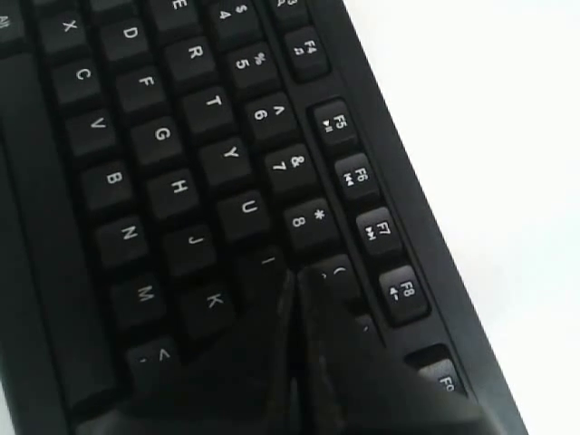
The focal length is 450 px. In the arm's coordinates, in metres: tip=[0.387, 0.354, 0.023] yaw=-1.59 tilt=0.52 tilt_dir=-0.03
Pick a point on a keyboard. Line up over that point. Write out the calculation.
Keyboard: at (200, 149)
Spot straight below the gripper: (293, 319)
Error right in the image: about -0.030 m
Error up in the image: about 0.053 m
Image right, in the arm's axes = (cos(yaw), sin(yaw)) = (cos(-1.59), sin(-1.59)) = (-0.019, -1.000)
Image up, in the arm's axes = (-sin(yaw), cos(yaw)) = (1.000, -0.019)
Move = error right * image right + error up * image up = -0.030 * (-0.019, -1.000) + 0.053 * (1.000, -0.019) = (0.054, 0.029) m
Target = tip + move = (0.387, 0.354) + (0.054, 0.029) = (0.441, 0.383) m
Length of the move = sqrt(0.054^2 + 0.029^2) = 0.061 m
Lined up before moving (within 0.02 m)? 0.061 >= 0.02, so no
